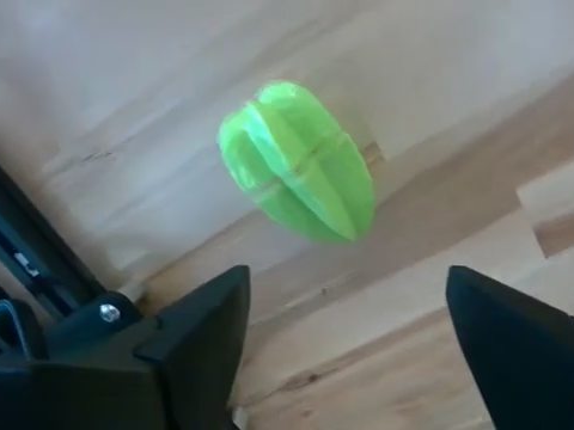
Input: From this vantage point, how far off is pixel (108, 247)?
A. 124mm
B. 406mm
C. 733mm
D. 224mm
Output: D.
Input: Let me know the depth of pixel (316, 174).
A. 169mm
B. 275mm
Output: A.
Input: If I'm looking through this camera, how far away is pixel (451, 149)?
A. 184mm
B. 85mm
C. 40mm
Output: A.
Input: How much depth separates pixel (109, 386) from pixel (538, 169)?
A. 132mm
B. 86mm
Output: A.
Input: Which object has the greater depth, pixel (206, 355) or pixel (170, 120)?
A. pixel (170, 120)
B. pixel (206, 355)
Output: A.
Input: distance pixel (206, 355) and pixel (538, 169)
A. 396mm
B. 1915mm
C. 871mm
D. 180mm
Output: D.
